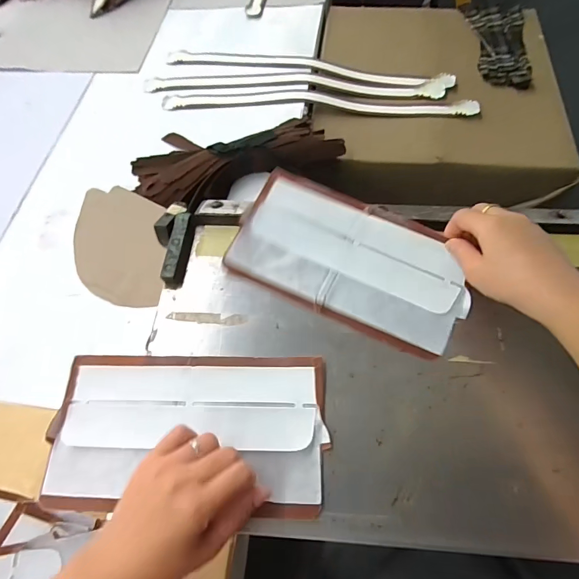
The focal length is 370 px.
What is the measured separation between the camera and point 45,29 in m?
0.848

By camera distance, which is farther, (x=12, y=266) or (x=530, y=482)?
(x=12, y=266)

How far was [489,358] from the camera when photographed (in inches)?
13.09

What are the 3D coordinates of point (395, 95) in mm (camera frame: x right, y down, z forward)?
(197, -360, 692)

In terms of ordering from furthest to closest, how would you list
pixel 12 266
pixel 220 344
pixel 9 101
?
pixel 9 101
pixel 12 266
pixel 220 344

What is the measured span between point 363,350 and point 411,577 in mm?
235

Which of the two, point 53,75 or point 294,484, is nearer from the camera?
point 294,484

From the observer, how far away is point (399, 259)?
371 mm

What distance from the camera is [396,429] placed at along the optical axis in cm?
30.7

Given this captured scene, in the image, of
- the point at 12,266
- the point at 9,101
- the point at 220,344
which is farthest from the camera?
the point at 9,101

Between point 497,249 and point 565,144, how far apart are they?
0.487 m

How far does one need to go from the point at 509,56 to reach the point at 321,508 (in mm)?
854

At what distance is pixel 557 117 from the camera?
0.647 m

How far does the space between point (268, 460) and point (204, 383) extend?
86mm

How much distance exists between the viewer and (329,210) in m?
0.390

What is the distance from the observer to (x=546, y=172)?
2.007 feet

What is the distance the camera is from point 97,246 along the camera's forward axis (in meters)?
0.574

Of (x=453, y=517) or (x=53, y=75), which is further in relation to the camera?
(x=53, y=75)

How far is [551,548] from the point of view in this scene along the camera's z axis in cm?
26.7

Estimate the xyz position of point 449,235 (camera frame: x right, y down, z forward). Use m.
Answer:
(0.151, -0.051, 0.353)

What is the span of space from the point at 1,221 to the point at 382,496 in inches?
26.89

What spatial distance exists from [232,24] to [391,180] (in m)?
0.531

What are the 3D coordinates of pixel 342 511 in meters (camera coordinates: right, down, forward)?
(0.040, 0.169, 0.284)
